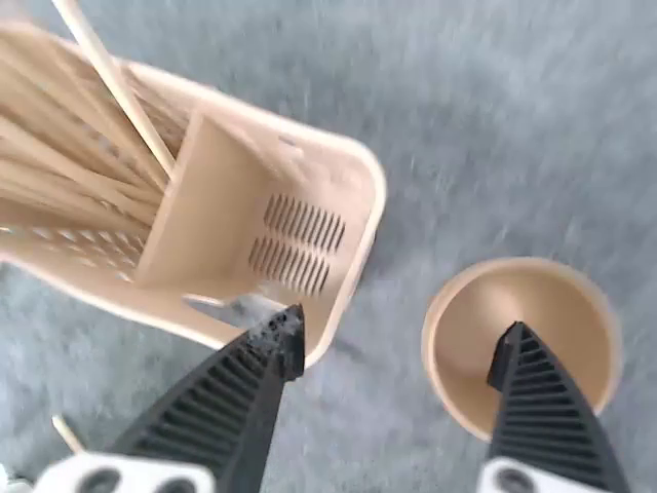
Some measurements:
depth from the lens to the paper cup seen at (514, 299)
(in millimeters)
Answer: 289 mm.
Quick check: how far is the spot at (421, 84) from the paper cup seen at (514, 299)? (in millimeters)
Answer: 152 mm.
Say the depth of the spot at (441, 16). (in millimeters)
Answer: 313 mm.
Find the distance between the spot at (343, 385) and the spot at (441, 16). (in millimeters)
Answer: 253 mm.
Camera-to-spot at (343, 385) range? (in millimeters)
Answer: 304 mm.
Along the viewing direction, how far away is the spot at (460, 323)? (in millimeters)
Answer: 297 mm.
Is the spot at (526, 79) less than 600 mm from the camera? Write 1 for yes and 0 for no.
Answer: 1
